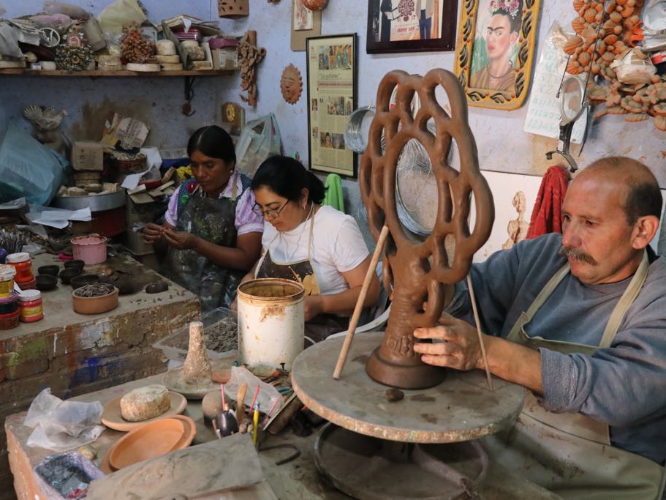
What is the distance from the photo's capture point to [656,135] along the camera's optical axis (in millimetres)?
2460

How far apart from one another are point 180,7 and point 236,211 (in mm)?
2600

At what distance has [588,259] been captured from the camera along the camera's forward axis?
1.85 metres

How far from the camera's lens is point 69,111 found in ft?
16.6

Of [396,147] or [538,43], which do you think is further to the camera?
[538,43]

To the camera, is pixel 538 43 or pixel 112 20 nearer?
pixel 538 43

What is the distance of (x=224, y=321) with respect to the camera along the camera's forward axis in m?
2.60

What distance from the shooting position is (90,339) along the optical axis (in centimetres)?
298

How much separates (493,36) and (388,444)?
234 cm

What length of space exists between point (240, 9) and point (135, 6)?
0.88 meters

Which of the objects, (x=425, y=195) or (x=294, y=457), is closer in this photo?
(x=294, y=457)

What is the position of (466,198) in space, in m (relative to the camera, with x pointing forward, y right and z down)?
(1.20, 0.27, -0.10)

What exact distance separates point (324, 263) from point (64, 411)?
1.60m

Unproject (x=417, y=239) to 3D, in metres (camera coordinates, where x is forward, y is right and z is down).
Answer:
(1.48, 0.21, -0.03)

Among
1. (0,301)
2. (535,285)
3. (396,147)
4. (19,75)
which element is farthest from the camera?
(19,75)

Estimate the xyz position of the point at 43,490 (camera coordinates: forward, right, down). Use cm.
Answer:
(143, -70, 59)

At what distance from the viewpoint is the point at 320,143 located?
4.43 meters

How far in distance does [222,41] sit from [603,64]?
3.56 meters

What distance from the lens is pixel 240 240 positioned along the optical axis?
3.75 metres

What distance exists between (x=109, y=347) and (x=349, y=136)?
2003mm

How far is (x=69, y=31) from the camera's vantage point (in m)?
4.54

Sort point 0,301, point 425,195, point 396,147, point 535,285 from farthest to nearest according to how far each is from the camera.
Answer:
point 425,195 → point 0,301 → point 535,285 → point 396,147

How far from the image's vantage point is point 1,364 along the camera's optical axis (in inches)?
108
